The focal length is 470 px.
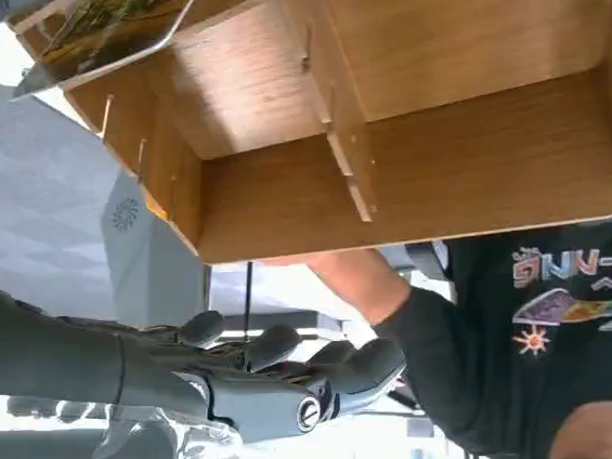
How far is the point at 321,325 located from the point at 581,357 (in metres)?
4.725

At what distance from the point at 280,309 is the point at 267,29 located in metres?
4.969

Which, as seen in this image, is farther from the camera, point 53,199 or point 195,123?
point 53,199

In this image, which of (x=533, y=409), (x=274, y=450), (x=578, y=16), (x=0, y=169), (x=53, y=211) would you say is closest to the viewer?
(x=578, y=16)

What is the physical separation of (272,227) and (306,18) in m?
0.107

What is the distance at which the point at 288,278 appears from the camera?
3.865 meters

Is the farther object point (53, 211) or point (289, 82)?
point (53, 211)

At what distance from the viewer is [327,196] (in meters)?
0.231

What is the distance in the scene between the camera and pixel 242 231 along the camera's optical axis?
0.246 meters

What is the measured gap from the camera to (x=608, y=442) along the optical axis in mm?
679

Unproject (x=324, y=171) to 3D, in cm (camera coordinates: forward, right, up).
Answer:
(23.7, 0.9, 2.9)

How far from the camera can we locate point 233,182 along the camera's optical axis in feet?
0.853

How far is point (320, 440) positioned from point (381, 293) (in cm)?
477.6

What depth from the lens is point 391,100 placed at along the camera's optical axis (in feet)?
0.726

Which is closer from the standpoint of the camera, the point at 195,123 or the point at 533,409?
the point at 195,123

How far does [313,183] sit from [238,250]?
52 millimetres

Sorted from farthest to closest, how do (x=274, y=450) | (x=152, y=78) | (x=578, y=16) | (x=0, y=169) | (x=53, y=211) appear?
(x=274, y=450) → (x=53, y=211) → (x=0, y=169) → (x=152, y=78) → (x=578, y=16)

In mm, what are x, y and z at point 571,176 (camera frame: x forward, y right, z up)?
(188, 100, 20)

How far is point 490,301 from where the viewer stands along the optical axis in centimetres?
81.7

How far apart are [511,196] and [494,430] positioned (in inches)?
27.57

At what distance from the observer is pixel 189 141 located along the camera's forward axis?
0.262m

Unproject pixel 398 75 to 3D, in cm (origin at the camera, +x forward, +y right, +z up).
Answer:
(21.0, 4.0, 6.7)

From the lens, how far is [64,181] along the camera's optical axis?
2138mm
